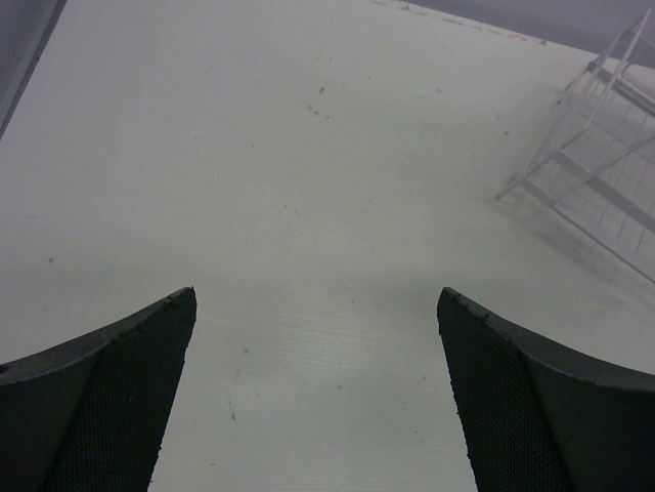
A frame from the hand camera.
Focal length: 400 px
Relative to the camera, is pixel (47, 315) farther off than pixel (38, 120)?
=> Nope
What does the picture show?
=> Two dark gripper fingers are over a pale, scuffed flat surface, with part of a white wire rack at the upper right.
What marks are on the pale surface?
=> It has scattered small dark specks and scuffs.
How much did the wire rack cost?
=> I can't tell the rack's price from a photo.
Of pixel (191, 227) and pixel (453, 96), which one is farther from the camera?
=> Pixel (453, 96)
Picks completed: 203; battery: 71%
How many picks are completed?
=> 203 picks are completed.
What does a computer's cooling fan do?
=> It moves air to carry heat away from the computer's parts.
